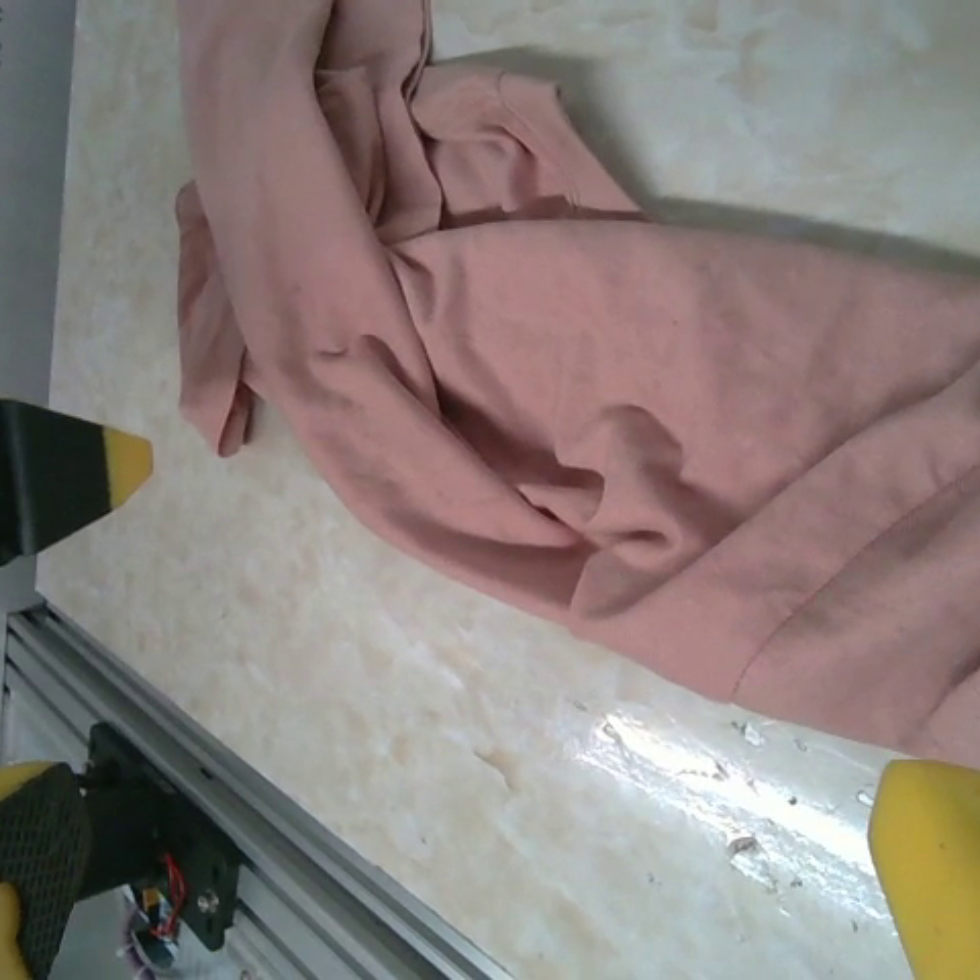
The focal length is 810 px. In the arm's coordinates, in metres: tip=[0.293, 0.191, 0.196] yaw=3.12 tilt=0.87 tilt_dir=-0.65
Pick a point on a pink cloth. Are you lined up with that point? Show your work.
Pink cloth: at (807, 478)
Going straight down, the gripper lands at: (874, 651)
Offset right in the image ≈ -0.020 m
Offset up in the image ≈ 0.043 m
Image right, in the arm's axes = (cos(yaw), sin(yaw)) = (cos(3.12), sin(3.12)) = (-1.000, 0.022)
Image up, in the arm's axes = (-sin(yaw), cos(yaw)) = (-0.022, -1.000)
Move = offset right × image right + offset up × image up = -0.020 × (-1.000, 0.022) + 0.043 × (-0.022, -1.000) = (0.019, -0.043) m
Target = tip + move = (0.293, 0.191) + (0.019, -0.043) = (0.312, 0.148) m
Distance to move = √(0.019² + (-0.043)²) = 0.047 m
Lined up (within 0.02 m)? 0.047 ≥ 0.02, so no
